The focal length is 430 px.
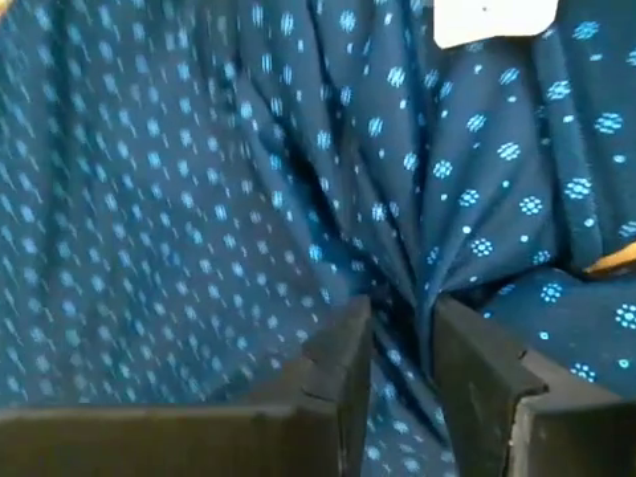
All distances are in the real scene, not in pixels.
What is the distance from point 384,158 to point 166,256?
0.14 meters

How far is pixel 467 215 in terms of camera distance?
116 millimetres

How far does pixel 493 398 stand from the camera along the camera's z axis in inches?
2.56

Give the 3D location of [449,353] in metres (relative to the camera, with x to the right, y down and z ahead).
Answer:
(0.027, 0.024, 0.086)

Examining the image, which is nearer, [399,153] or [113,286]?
[399,153]

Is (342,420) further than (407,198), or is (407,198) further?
(407,198)

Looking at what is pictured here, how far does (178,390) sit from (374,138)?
167mm

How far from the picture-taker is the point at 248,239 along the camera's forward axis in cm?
19.6

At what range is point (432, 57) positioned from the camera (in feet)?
0.42

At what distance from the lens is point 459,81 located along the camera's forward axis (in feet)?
0.40

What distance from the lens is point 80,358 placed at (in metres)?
0.25

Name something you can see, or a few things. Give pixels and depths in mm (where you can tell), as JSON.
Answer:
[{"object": "label", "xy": [489, 20], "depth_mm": 115}, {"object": "navy shirt", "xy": [395, 270]}]

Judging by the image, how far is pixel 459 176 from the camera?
0.12 m

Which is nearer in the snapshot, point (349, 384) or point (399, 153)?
point (349, 384)

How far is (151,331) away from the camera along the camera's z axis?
9.17 inches

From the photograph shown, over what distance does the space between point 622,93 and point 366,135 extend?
2.85 inches

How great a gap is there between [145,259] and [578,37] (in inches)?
8.27

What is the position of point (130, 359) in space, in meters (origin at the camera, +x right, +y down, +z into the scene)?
(-0.099, 0.065, 0.240)
